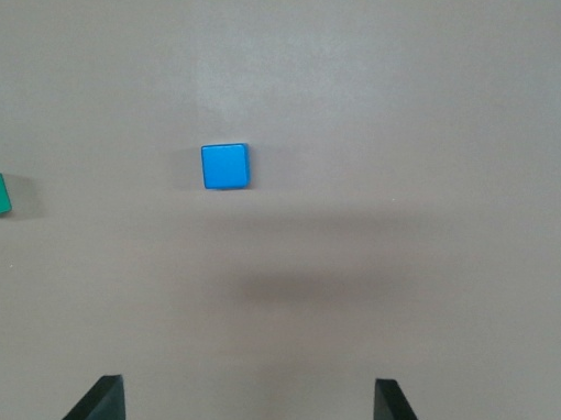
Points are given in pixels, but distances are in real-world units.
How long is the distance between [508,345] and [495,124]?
30.1cm

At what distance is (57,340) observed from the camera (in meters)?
0.590

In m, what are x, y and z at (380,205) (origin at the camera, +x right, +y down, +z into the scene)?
(0.127, -0.006, 0.546)

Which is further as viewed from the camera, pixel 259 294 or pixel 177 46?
pixel 259 294

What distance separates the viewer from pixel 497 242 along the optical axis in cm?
55.0

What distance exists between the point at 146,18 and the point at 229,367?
465 mm

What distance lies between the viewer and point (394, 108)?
0.525 m

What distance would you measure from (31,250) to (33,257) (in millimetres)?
11

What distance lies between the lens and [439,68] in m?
0.516

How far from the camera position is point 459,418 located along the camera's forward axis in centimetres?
59.5

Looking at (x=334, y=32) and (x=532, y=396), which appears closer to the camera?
(x=334, y=32)

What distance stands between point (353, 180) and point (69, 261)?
1.287 feet

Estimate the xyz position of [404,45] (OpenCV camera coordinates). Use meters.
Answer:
(0.147, -0.194, 0.513)

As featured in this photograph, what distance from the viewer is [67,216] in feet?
1.832

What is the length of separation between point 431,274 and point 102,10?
0.524 metres

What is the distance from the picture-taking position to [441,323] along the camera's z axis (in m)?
0.571

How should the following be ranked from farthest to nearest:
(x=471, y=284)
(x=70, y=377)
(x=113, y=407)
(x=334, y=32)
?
1. (x=70, y=377)
2. (x=471, y=284)
3. (x=334, y=32)
4. (x=113, y=407)

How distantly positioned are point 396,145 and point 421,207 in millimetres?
86

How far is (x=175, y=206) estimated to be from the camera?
553mm

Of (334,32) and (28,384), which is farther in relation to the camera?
(28,384)

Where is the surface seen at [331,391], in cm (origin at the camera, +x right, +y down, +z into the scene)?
(7.3, 26.0, 59.3)

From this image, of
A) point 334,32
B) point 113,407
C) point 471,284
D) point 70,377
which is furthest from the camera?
point 70,377

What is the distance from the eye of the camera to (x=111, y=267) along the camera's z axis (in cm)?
56.9
